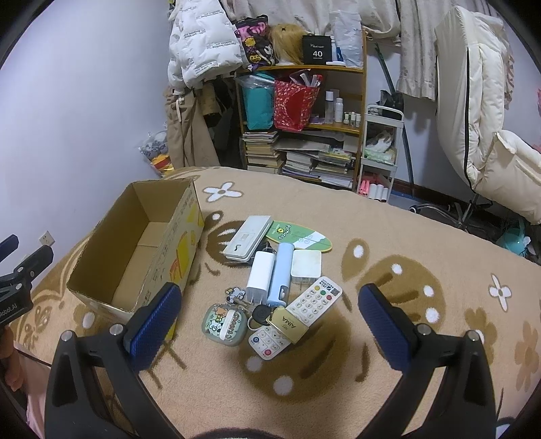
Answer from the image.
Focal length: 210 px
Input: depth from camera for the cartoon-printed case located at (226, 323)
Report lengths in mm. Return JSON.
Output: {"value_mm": 242}
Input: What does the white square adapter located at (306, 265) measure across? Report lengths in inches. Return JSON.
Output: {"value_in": 1.8}
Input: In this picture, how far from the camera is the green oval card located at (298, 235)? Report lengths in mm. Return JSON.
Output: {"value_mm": 374}
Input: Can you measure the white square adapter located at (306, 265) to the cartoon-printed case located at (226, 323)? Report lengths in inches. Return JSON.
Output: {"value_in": 5.7}
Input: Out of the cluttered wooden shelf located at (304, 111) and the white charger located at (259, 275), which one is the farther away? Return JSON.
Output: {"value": "cluttered wooden shelf"}
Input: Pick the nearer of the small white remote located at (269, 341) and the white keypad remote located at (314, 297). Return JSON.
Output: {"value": "small white remote"}
